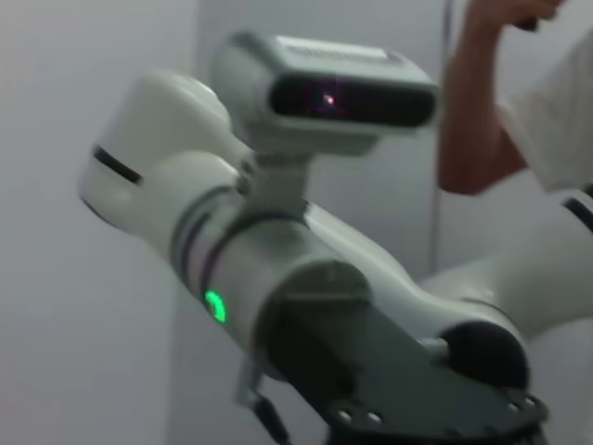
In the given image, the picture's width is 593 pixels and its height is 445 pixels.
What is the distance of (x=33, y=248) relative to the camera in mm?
875

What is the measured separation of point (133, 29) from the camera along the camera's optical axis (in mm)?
925

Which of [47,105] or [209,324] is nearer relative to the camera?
[47,105]

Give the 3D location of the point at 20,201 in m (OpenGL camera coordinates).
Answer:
(-0.248, 0.019, -0.875)

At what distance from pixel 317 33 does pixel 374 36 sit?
0.297 feet

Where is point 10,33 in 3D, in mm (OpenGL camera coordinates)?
(-259, 171, -886)

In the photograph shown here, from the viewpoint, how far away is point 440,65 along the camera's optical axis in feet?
5.182

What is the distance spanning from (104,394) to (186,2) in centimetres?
37.9

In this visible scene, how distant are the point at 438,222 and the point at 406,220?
52 millimetres

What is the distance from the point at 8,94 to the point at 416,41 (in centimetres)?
84.5

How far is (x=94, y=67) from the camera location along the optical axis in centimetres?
90.9

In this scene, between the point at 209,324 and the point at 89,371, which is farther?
the point at 209,324

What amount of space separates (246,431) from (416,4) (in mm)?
719

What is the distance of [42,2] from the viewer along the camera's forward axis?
0.898 m

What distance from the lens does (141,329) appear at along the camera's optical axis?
902 millimetres

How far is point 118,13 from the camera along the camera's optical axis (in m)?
0.921

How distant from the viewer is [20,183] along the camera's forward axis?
2.874 feet

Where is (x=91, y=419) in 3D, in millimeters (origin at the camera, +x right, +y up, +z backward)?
(-185, -179, -879)

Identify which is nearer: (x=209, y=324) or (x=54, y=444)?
(x=54, y=444)

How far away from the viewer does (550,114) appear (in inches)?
43.29

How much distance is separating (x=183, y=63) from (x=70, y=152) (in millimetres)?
140
